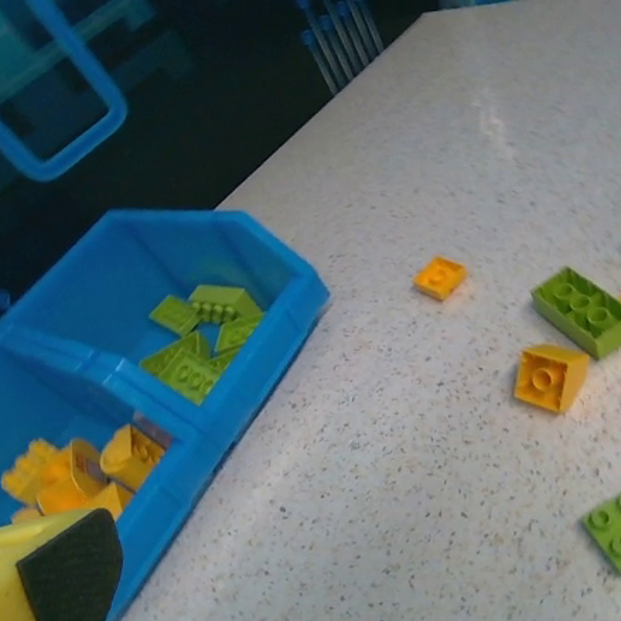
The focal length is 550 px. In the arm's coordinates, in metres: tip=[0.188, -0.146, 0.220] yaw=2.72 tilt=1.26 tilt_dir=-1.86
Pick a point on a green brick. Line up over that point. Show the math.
Green brick: at (583, 310)
Where the gripper would land: below the image
Error right in the image ≈ 0.061 m
Error up in the image ≈ 0.214 m
Image right, in the arm's axes = (cos(yaw), sin(yaw)) = (cos(2.72), sin(2.72)) = (-0.912, 0.409)
Image up, in the arm's axes = (-sin(yaw), cos(yaw)) = (-0.409, -0.912)
Move = error right * image right + error up * image up = 0.061 * (-0.912, 0.409) + 0.214 * (-0.409, -0.912) = (-0.143, -0.170) m
New position = tip + move = (0.188, -0.146) + (-0.143, -0.170) = (0.045, -0.316) m
Length of the move = sqrt((-0.143)^2 + (-0.170)^2) = 0.222 m
Lined up to begin with (within 0.02 m)? 0.222 >= 0.02, so no
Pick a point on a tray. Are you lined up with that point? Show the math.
Tray: at (262, 269)
Where the gripper would land: below the image
Error right in the image ≈ -0.167 m
Error up in the image ≈ 0.311 m
Image right, in the arm's axes = (cos(yaw), sin(yaw)) = (cos(2.72), sin(2.72)) = (-0.912, 0.409)
Image up, in the arm's axes = (-sin(yaw), cos(yaw)) = (-0.409, -0.912)
Move = error right * image right + error up * image up = -0.167 * (-0.912, 0.409) + 0.311 * (-0.409, -0.912) = (0.025, -0.352) m
New position = tip + move = (0.188, -0.146) + (0.025, -0.352) = (0.213, -0.498) m
Length of the move = sqrt(0.025^2 + (-0.352)^2) = 0.353 m
Lined up (within 0.02 m)? 0.353 >= 0.02, so no
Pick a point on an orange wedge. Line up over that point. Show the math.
Orange wedge: at (553, 378)
Where the gripper would land: below the image
Error right in the image ≈ 0.034 m
Error up in the image ≈ 0.170 m
Image right, in the arm's axes = (cos(yaw), sin(yaw)) = (cos(2.72), sin(2.72)) = (-0.912, 0.409)
Image up, in the arm's axes = (-sin(yaw), cos(yaw)) = (-0.409, -0.912)
Move = error right * image right + error up * image up = 0.034 * (-0.912, 0.409) + 0.170 * (-0.409, -0.912) = (-0.101, -0.141) m
New position = tip + move = (0.188, -0.146) + (-0.101, -0.141) = (0.087, -0.287) m
Length of the move = sqrt((-0.101)^2 + (-0.141)^2) = 0.173 m
Lined up to begin with (within 0.02 m)? 0.173 >= 0.02, so no
